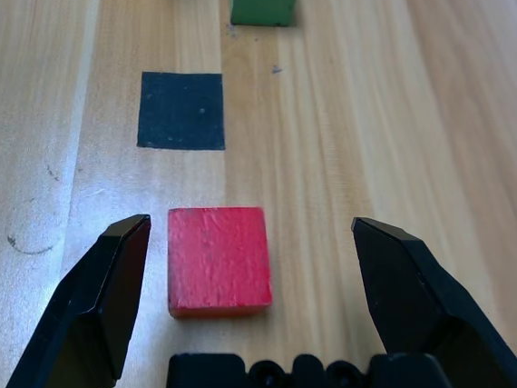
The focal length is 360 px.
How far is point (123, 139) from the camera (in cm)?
20.2
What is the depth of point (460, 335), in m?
0.08
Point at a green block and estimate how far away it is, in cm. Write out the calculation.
Location: (251, 9)
Edges: (231, 9), (293, 9)
Size in pixels = 293 - 231 = 62 px
Real size ≈ 4.1 cm
Distance = focal length · real size / size in pixels = 360 · 4.1 / 62 = 23.8 cm
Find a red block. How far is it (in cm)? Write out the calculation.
Location: (219, 277)
Edges: (169, 263), (269, 261)
Size in pixels = √((269 - 169)² + (263 - 261)²) = 100 px
Real size ≈ 3.9 cm
Distance = focal length · real size / size in pixels = 360 · 3.9 / 100 = 14.0 cm
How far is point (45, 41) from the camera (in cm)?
22.5
